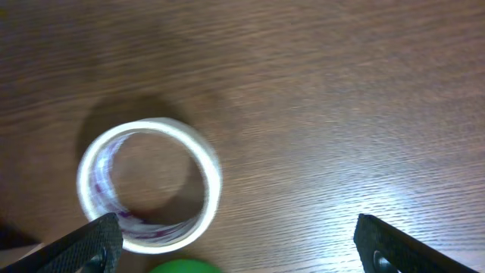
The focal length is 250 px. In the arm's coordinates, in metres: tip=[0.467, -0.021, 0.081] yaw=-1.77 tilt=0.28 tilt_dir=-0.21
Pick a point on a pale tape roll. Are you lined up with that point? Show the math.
Pale tape roll: pixel (148, 239)
Where the gripper would land: (240, 164)
Gap right in the picture ≈ -0.065 m
Gap up in the picture ≈ -0.052 m
Picture right, in the arm's axes = (cos(yaw), sin(yaw)) = (cos(-1.77), sin(-1.77)) = (-0.198, -0.980)
Picture up, in the arm's axes = (-sin(yaw), cos(yaw)) = (0.980, -0.198)
Move = gap right × picture right + gap up × picture up = -0.065 × (-0.198, -0.980) + (-0.052) × (0.980, -0.198) = (-0.038, 0.074) m
Target = tip + move = (0.467, -0.021) + (-0.038, 0.074) = (0.429, 0.053) m
Length of the move = √((-0.038)² + 0.074²) = 0.083 m
Lined up (within 0.02 m)? 0.083 ≥ 0.02, so no
